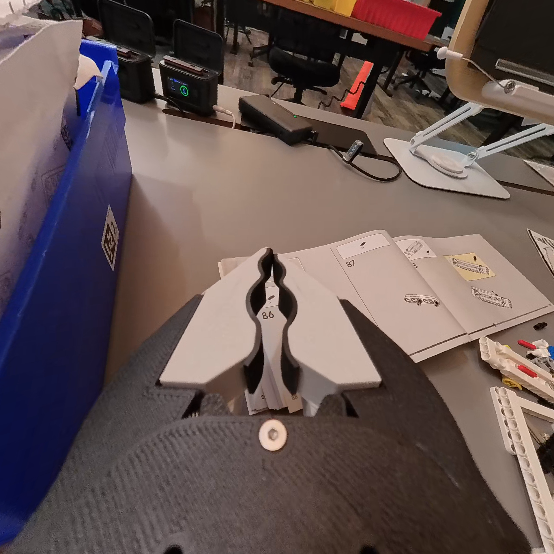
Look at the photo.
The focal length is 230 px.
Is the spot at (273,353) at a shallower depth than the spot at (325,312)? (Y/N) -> N
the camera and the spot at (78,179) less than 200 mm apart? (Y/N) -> Y
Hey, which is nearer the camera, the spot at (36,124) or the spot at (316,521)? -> The nearer one is the spot at (316,521).
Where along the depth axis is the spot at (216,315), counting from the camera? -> Approximately 87 mm.
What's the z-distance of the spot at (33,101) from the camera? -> It's roughly 82 mm from the lens.
